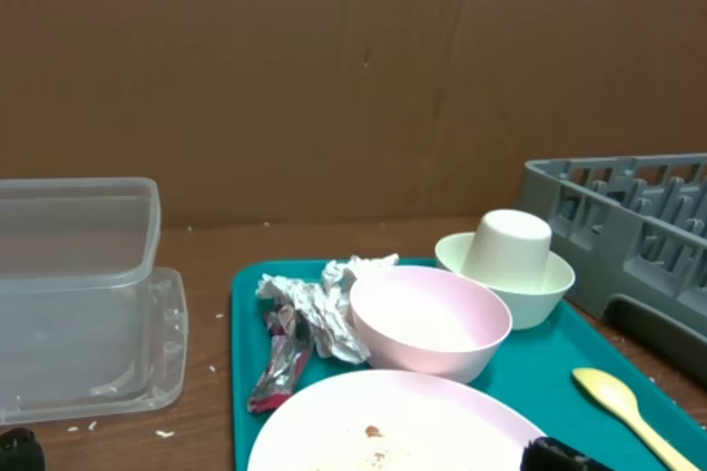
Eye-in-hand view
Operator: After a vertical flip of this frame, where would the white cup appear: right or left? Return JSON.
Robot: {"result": "right"}
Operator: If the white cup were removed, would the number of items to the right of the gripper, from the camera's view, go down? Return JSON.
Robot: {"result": "yes"}
